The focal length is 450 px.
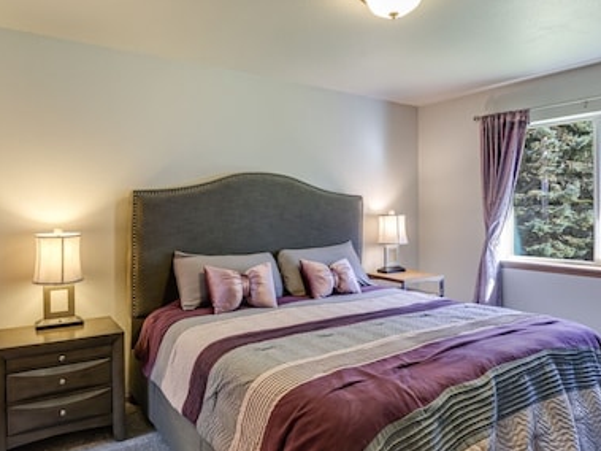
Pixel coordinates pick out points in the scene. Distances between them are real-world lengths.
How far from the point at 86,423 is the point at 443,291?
3147 mm

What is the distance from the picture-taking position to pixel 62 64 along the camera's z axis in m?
2.97

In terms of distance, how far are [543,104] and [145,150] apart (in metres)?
3.25

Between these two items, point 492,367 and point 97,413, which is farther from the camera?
point 97,413

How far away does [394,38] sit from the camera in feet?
9.89

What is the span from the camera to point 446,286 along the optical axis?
4.64 m

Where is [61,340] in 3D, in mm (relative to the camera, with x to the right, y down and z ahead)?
(-1321, 634, 2497)

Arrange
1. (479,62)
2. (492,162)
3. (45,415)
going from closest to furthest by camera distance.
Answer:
1. (45,415)
2. (479,62)
3. (492,162)

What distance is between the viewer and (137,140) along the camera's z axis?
10.6 ft

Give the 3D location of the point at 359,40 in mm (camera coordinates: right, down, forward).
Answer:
(390, -1228, 3032)

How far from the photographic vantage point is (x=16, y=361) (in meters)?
2.38

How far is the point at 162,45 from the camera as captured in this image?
309 centimetres

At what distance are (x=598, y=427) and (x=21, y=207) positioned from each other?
3365 millimetres

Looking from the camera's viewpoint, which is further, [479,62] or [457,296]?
[457,296]

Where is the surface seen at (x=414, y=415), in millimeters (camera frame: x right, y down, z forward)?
(395, 654, 1568)

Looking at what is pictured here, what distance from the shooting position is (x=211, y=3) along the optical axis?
250 cm

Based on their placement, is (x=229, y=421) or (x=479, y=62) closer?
(x=229, y=421)

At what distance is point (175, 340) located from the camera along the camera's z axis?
8.21ft

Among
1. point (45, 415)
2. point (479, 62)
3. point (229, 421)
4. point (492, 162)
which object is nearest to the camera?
point (229, 421)

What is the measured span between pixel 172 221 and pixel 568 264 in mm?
3207

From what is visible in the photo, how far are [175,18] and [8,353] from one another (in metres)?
2.06

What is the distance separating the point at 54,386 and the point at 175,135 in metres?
1.85

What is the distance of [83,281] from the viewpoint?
9.96 feet
